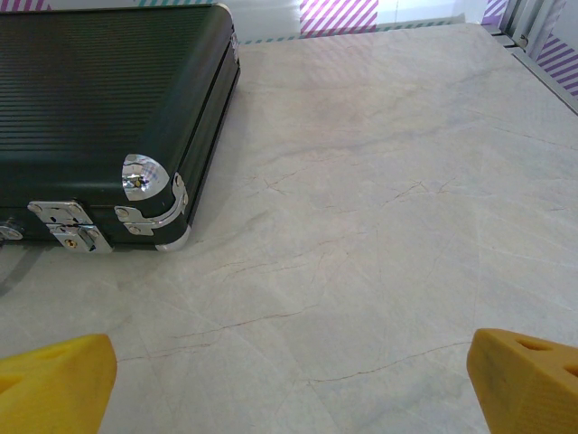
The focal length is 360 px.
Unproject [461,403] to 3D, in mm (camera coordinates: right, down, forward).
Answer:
(74, 78, 148)

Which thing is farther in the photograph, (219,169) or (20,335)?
(219,169)

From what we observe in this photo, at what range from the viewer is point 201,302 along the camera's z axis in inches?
7.29

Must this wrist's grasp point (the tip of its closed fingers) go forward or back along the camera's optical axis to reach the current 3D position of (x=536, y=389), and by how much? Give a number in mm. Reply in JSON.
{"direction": "back", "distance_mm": 23}

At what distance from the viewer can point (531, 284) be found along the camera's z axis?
7.12 inches

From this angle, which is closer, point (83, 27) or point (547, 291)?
point (547, 291)

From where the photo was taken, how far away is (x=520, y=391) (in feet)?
0.244

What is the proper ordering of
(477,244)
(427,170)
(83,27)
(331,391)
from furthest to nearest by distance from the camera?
1. (83,27)
2. (427,170)
3. (477,244)
4. (331,391)

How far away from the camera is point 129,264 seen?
203 millimetres

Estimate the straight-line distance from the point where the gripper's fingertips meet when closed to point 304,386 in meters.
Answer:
0.074

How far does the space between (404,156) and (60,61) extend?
238mm

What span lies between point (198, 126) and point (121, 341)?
0.123 metres

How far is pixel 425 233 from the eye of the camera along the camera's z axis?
0.206 metres

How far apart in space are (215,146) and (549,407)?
226 mm

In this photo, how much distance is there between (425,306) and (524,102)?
0.701 feet

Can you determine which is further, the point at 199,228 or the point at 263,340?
the point at 199,228

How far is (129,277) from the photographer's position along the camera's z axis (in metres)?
0.198

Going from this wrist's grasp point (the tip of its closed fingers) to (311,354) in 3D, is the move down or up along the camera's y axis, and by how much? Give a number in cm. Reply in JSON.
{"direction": "down", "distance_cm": 2.8}

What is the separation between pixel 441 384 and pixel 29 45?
328 millimetres

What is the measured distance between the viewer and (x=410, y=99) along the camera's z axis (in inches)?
11.70

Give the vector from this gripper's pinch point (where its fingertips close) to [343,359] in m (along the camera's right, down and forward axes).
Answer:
(0.026, 0.030, 0.070)

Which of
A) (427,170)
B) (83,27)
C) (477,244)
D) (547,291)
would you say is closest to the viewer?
(547,291)

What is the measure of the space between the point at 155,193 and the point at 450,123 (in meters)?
0.225

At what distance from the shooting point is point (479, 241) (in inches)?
7.86

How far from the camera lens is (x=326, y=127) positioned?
27.7 cm

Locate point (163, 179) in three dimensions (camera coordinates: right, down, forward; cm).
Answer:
(-5.7, -1.8, 16.7)

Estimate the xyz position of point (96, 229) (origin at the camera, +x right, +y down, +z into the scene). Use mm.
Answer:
(-95, 5, 178)
